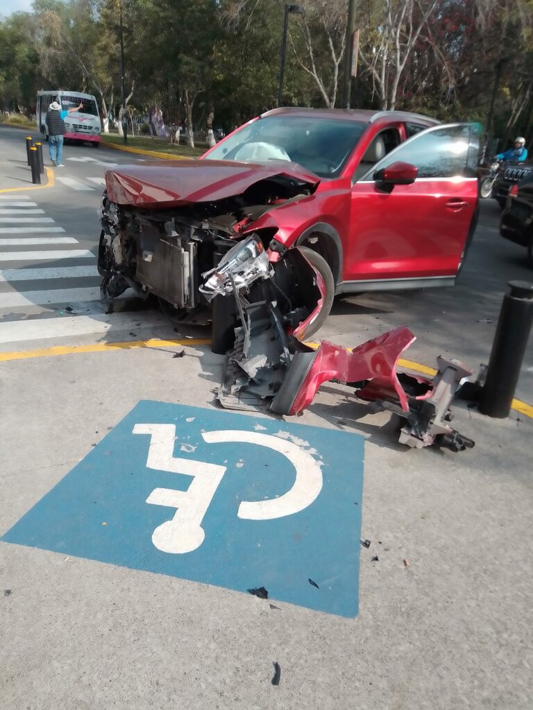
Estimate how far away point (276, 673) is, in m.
2.164
